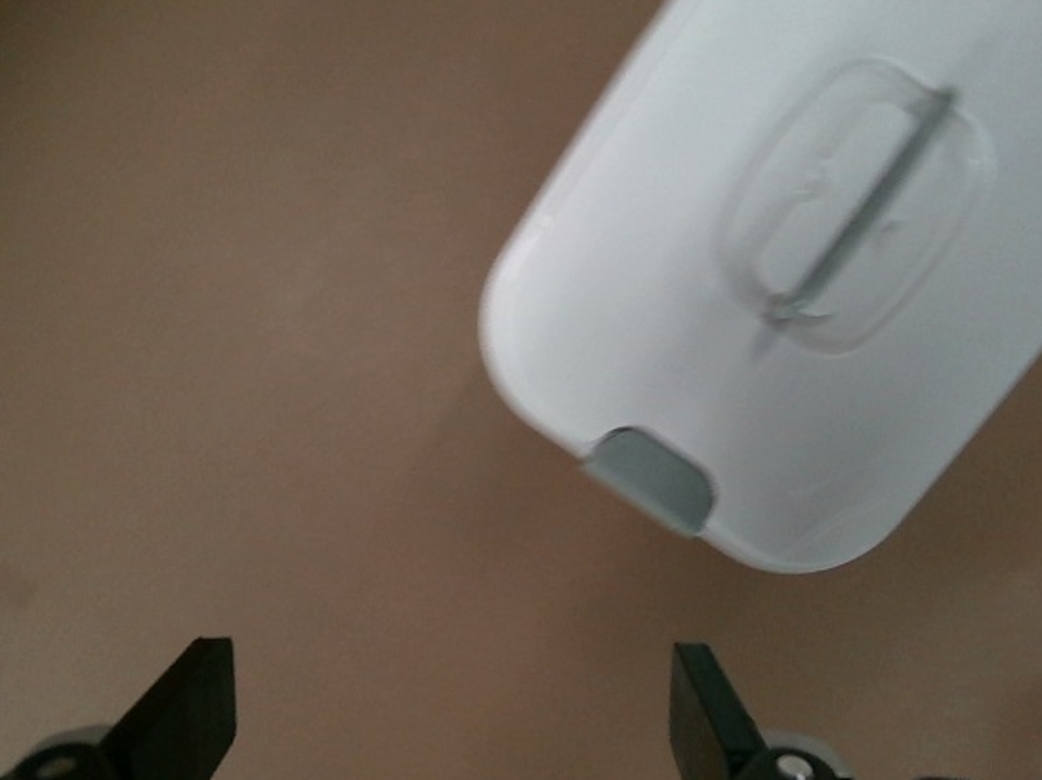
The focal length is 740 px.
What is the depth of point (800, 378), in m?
0.361
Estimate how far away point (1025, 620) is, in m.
0.539
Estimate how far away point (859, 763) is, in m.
0.555
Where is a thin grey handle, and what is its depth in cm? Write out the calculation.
Position in the image: (787, 306)
Edge pixels: (778, 322), (956, 90)
Size in pixels = sqrt((956 - 778)**2 + (322 - 90)**2) = 292 px
Real size ~ 13.4 cm
Distance = focal length * real size / size in pixels = 740 * 13.4 / 292 = 34.0 cm
